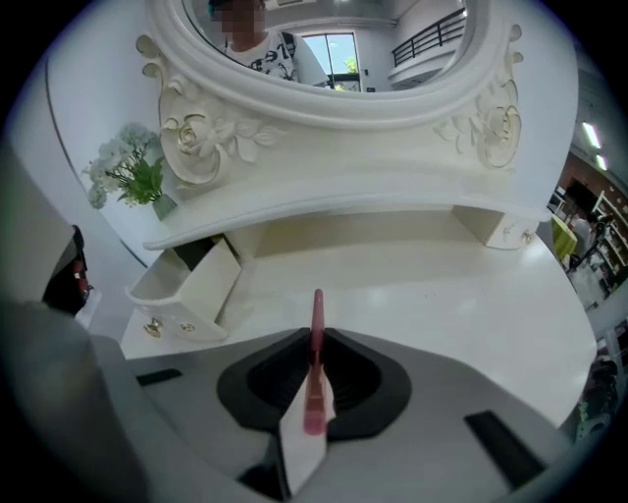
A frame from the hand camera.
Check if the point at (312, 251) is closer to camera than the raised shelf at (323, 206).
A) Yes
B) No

B) No

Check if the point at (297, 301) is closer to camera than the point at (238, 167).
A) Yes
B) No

A) Yes

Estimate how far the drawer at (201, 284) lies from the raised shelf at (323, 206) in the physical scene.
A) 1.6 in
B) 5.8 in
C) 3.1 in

B) 5.8 in

